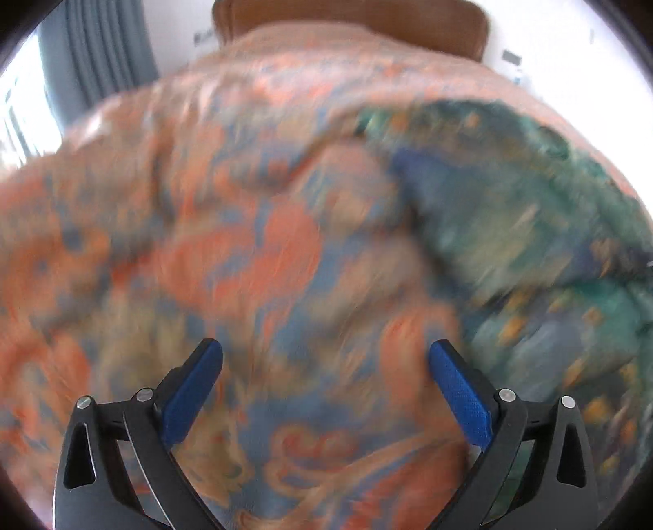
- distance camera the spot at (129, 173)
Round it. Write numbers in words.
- seventeen centimetres
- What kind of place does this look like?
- A bedroom, at a bed
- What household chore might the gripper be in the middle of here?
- Bedmaking
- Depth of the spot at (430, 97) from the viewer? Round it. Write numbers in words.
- twenty-eight centimetres
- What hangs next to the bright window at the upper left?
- A grey curtain
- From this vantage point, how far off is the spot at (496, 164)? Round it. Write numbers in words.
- thirteen centimetres
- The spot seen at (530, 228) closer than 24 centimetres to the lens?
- yes
